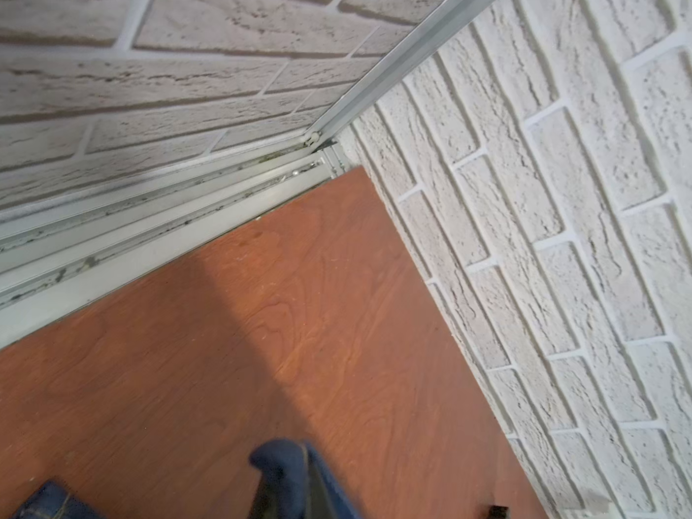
Determine the distance from pixel 565,152 to pixel 1,240.
A. 59cm
B. 245cm
C. 120cm
A.
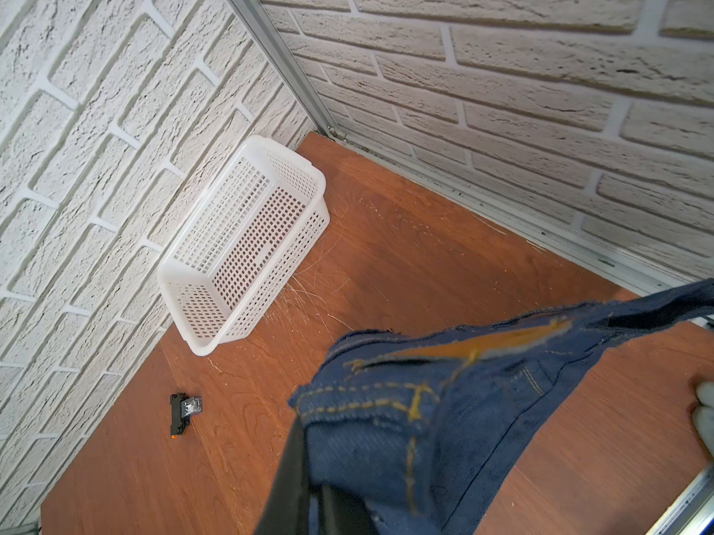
Determine the distance from pixel 29,253 to pixel 458,27.
A. 147cm
B. 99cm
C. 66cm
C.
